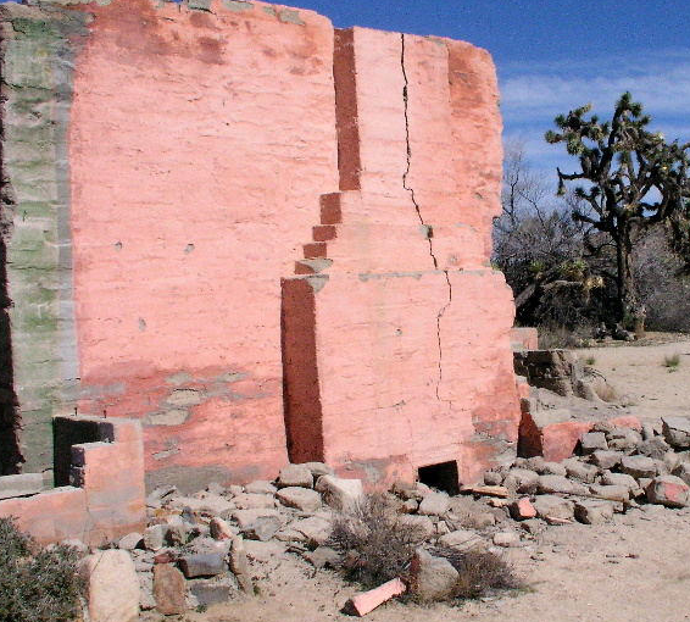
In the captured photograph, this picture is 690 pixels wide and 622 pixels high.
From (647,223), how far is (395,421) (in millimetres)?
19148

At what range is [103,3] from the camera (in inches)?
254

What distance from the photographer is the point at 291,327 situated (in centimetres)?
710

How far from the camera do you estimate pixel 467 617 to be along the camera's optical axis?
483 centimetres

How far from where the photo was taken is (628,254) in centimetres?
2389

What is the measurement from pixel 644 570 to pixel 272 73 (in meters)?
5.06

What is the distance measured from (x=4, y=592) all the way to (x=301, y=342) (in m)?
3.54

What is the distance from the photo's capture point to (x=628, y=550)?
20.0ft

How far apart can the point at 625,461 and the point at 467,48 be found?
442 cm

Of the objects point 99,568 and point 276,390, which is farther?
point 276,390

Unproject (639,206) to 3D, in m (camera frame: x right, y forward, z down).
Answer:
(8.72, 23.99, -3.08)

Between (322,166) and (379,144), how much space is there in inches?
23.4

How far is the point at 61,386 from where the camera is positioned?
6.14 metres

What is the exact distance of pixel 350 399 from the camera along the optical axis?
7034mm

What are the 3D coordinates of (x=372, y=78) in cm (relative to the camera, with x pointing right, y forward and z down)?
(26, 763, -217)

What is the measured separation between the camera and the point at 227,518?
5.86 meters

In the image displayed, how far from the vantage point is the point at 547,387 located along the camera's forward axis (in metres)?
10.9

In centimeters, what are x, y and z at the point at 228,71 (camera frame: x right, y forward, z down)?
(-100, 700, -205)

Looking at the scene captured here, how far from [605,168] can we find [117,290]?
65.6 ft

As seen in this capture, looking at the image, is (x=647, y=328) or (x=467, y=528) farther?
(x=647, y=328)

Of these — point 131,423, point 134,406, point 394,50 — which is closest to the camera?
point 131,423

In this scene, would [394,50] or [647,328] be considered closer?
[394,50]

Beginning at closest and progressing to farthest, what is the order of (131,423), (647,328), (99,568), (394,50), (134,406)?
(99,568) → (131,423) → (134,406) → (394,50) → (647,328)
